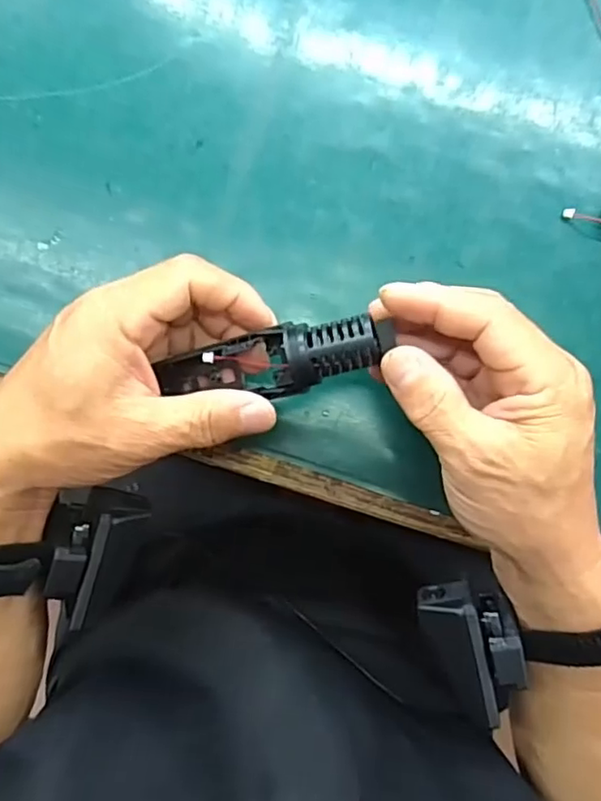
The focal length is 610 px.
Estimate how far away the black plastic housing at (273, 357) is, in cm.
28.3
